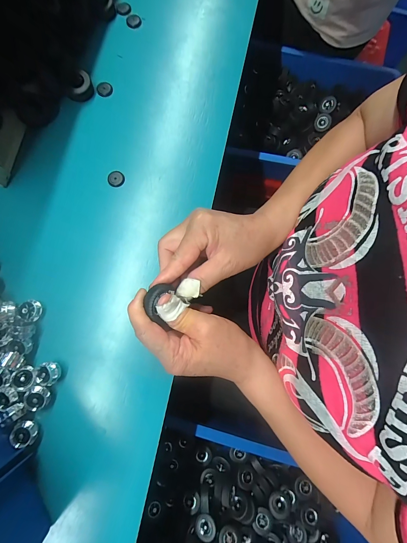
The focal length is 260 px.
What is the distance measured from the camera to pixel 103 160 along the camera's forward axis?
0.346m

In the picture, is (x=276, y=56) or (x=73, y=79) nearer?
(x=73, y=79)

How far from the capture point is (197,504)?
0.438 m

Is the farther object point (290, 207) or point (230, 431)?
point (230, 431)

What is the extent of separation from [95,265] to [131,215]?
7.7cm

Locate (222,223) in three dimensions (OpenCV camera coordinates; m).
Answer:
(0.018, -0.044, 0.238)

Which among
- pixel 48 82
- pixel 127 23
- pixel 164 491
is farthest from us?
pixel 164 491

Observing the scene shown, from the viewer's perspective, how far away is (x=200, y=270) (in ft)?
0.797

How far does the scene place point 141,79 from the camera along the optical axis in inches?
14.88

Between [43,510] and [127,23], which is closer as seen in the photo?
[43,510]

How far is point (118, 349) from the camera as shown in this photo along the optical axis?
293mm

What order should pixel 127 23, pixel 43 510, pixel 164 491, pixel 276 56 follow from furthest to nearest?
1. pixel 276 56
2. pixel 164 491
3. pixel 127 23
4. pixel 43 510

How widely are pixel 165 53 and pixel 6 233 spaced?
1.137 ft

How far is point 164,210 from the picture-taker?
12.81 inches

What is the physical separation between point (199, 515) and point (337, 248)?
49.9 centimetres

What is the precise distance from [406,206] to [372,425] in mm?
142

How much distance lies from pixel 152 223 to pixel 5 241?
0.186m

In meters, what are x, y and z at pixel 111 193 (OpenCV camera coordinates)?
(-0.119, -0.100, 0.332)

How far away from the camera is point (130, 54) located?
15.09 inches

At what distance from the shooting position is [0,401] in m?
0.270

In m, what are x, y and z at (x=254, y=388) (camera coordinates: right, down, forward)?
(0.048, 0.110, 0.242)

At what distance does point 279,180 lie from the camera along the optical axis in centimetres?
63.2

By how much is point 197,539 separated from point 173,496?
0.071m
